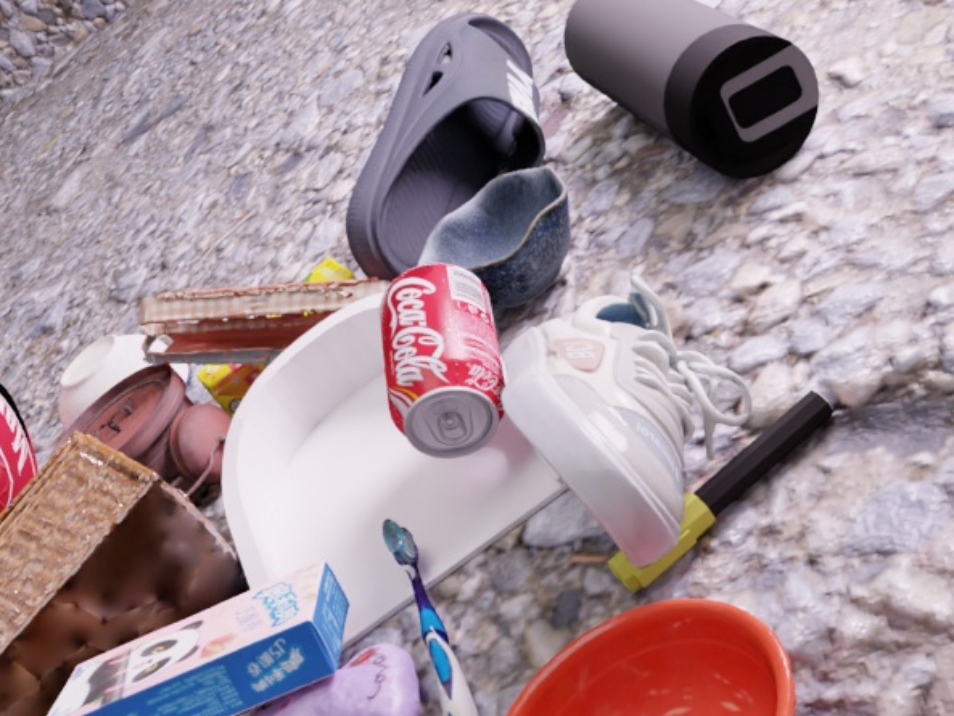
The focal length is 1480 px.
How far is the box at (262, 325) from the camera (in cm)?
102.4
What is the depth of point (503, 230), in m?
0.92
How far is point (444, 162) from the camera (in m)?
1.02
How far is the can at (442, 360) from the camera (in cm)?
81.4
